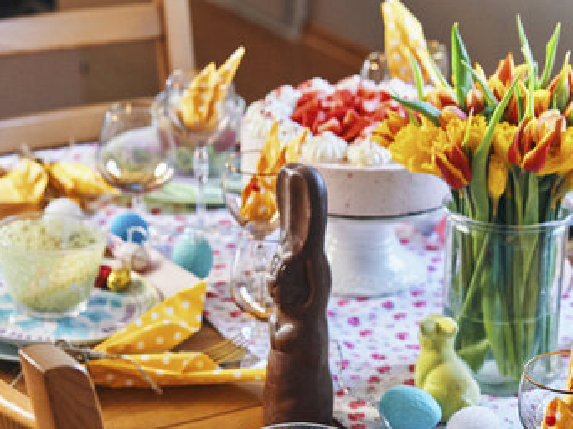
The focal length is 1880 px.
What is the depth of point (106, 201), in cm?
211.3
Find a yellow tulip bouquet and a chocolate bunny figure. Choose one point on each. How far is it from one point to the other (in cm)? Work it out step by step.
Yellow tulip bouquet: at (511, 183), depth: about 163.9 cm
Chocolate bunny figure: at (300, 305), depth: about 157.7 cm
Offset in the image plane: about 21.2 cm
Depth offset = 163.9 - 157.7 = 6.2 cm
Distance = sqrt(offset in the image plane^2 + depth offset^2) = sqrt(21.2^2 + 6.2^2) = 22.1 cm
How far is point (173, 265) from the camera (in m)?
1.925
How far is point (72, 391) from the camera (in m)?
1.148
